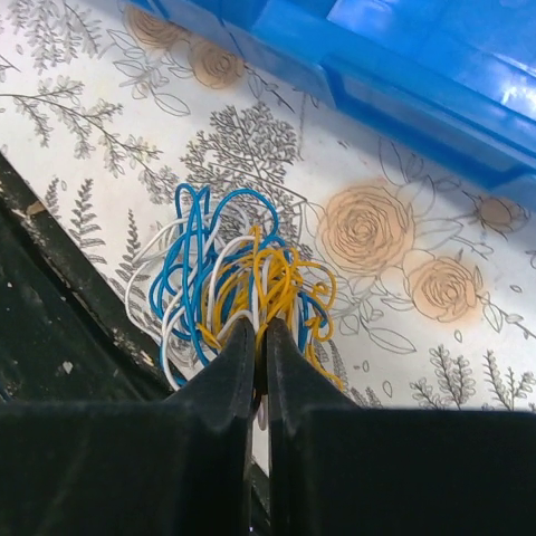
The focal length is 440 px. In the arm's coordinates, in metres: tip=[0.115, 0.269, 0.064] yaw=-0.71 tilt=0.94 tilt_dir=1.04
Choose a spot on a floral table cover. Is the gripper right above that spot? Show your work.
Floral table cover: pixel (474, 304)
Going straight down, the gripper lands at: (291, 320)
Gap right in the image ≈ 0.076 m
Gap up in the image ≈ 0.008 m
Image right, in the arm's axes = (cos(yaw), sin(yaw)) = (cos(-0.71), sin(-0.71)) = (0.758, -0.652)
Image up, in the arm's axes = (-sin(yaw), cos(yaw)) = (0.652, 0.758)
Move = gap right × image right + gap up × image up = 0.076 × (0.758, -0.652) + 0.008 × (0.652, 0.758) = (0.063, -0.043) m
Target = tip + move = (0.115, 0.269) + (0.063, -0.043) = (0.178, 0.226) m
Length of the move = √(0.063² + (-0.043)²) = 0.076 m
Lined up (within 0.02 m)? 0.076 ≥ 0.02, so no
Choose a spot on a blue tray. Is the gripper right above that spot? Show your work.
Blue tray: pixel (504, 89)
Going straight down, the gripper lands at: (291, 320)
Gap right in the image ≈ 0.088 m
Gap up in the image ≈ 0.095 m
Image right, in the arm's axes = (cos(yaw), sin(yaw)) = (cos(-0.71), sin(-0.71)) = (0.758, -0.652)
Image up, in the arm's axes = (-sin(yaw), cos(yaw)) = (0.652, 0.758)
Move = gap right × image right + gap up × image up = 0.088 × (0.758, -0.652) + 0.095 × (0.652, 0.758) = (0.129, 0.015) m
Target = tip + move = (0.115, 0.269) + (0.129, 0.015) = (0.244, 0.284) m
Length of the move = √(0.129² + 0.015²) = 0.130 m
Lined up (within 0.02 m)? 0.130 ≥ 0.02, so no
